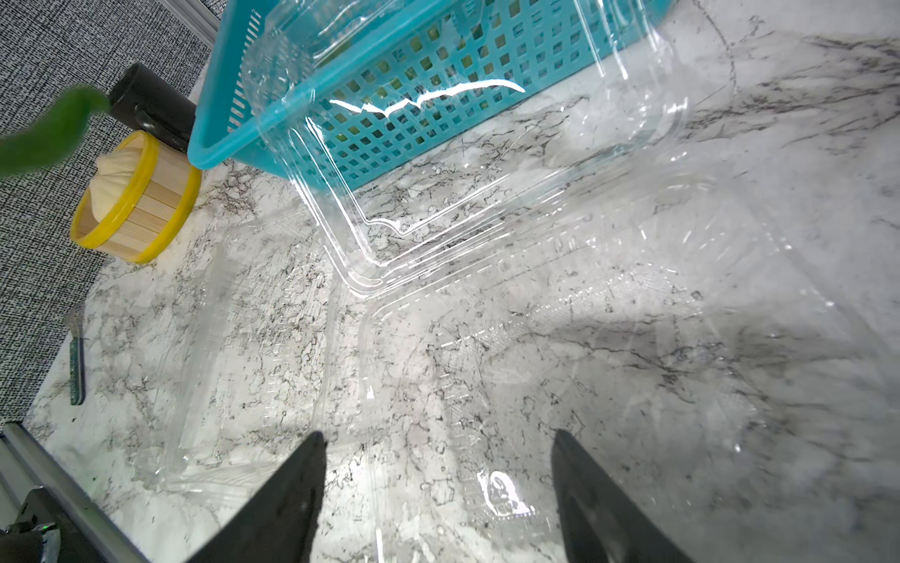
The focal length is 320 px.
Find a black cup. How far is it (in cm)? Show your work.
Location: (148, 104)
Endpoints: (142, 129), (171, 87)
Span in pixels = sqrt((171 - 142)^2 + (129 - 87)^2) = 51 px
Actual span: about 7.0 cm
Distance = focal length * actual span / span in pixels = 320 * 7.0 / 51 = 43.9 cm
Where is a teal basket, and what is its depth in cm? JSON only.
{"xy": [520, 41], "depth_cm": 19.6}
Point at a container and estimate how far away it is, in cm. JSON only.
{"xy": [138, 227], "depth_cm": 40.6}
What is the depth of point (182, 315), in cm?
36.4
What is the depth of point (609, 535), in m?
0.068
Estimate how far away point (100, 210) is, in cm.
38.7
